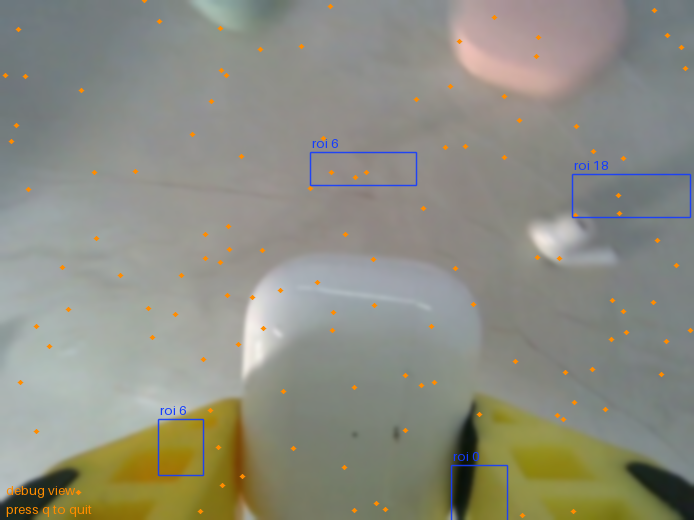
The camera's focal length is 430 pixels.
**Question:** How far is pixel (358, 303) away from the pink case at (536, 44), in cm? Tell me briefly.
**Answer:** It comes to 13.5 cm.

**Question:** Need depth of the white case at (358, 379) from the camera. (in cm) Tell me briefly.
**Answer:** It's 7.4 cm away.

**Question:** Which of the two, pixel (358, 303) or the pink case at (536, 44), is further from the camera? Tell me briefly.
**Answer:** The pink case at (536, 44), by depth.

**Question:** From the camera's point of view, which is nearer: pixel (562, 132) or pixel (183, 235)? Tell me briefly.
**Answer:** Pixel (562, 132), by the look of it.

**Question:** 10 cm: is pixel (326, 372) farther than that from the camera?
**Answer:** Nope.

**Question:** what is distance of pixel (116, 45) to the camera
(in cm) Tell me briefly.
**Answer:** Pixel (116, 45) sits about 21.4 cm away.

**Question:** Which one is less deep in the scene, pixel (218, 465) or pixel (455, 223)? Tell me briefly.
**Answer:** Pixel (218, 465).

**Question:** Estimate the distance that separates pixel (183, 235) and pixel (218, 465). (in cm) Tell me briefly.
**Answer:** The distance is about 15.1 cm.

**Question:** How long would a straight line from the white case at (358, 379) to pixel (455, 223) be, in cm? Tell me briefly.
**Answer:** It's about 11.8 cm.

